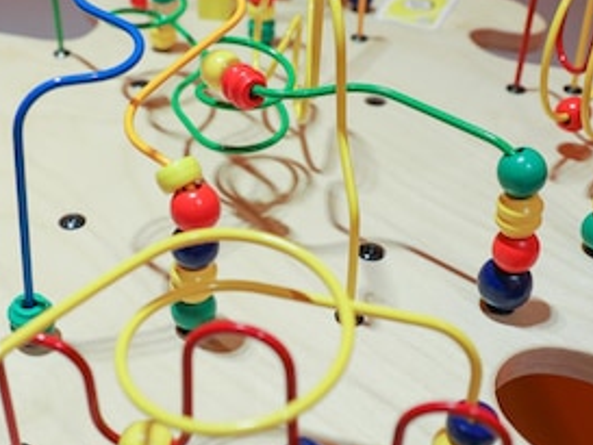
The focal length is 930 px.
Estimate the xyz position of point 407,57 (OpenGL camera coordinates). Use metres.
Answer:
(0.13, 0.20, -1.12)

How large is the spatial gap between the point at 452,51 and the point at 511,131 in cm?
18

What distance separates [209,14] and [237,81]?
45 centimetres

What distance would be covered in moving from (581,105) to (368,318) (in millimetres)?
338

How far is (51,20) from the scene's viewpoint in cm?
222

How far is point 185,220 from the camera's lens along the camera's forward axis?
682mm

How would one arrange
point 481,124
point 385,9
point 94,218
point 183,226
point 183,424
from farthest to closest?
point 385,9 → point 481,124 → point 94,218 → point 183,226 → point 183,424

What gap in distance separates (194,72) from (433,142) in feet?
0.89

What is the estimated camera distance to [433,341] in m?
0.74

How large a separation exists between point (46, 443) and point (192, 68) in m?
0.55

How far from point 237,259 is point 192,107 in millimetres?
270

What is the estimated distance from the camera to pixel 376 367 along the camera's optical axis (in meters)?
0.71

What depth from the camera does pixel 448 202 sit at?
891 mm

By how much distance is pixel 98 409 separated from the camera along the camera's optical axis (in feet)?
2.11

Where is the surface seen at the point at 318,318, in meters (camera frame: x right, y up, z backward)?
(0.02, -0.08, -0.76)

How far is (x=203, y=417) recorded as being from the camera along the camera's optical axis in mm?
666

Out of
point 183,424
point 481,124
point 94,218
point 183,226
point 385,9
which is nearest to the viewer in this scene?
point 183,424

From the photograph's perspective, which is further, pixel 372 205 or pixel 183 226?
pixel 372 205

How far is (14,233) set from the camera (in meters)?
0.82

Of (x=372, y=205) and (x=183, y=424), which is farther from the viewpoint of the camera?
(x=372, y=205)

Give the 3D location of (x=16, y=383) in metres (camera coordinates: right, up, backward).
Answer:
(-0.21, -0.12, -0.68)

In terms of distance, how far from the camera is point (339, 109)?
2.29 ft

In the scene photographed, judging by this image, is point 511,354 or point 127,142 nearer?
point 511,354
